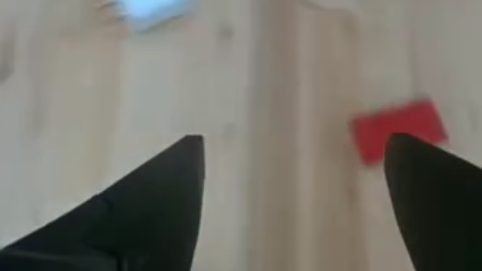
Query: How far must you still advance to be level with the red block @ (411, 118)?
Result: I'd say 207 millimetres.
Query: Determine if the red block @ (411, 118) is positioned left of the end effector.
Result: No.
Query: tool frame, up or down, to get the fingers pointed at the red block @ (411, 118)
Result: It's down.
